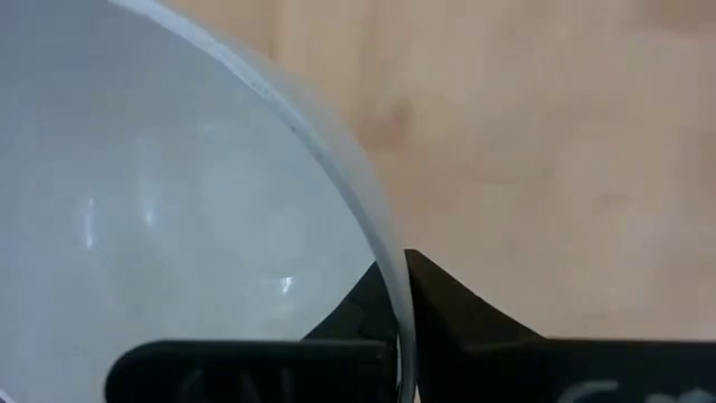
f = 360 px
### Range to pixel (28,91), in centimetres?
11.0 cm

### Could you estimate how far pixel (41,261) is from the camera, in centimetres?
12.8 cm

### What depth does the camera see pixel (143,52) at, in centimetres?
10.6 cm

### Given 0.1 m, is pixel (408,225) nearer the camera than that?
no

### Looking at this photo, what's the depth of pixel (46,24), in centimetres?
10.0 cm

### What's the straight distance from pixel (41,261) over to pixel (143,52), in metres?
0.085 m

